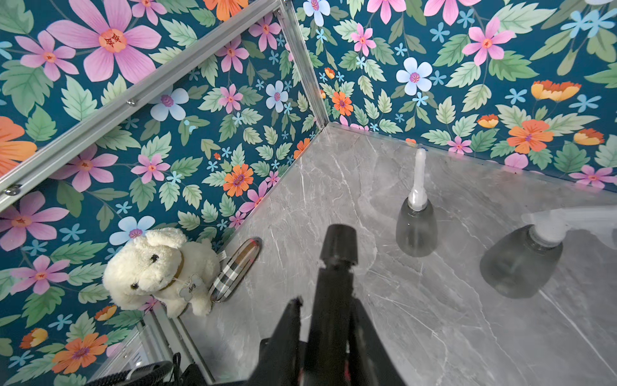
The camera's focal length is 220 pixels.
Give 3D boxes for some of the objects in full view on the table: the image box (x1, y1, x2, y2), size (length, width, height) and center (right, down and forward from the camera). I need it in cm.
1. gray squeeze bottle: [396, 149, 438, 257]; [8.2, 6.9, 17.1]; [20.1, 5.1, 41.4] cm
2. plaid fabric case: [209, 239, 261, 302]; [16.2, 4.3, 3.9]; [-18.4, 18.4, 57.0] cm

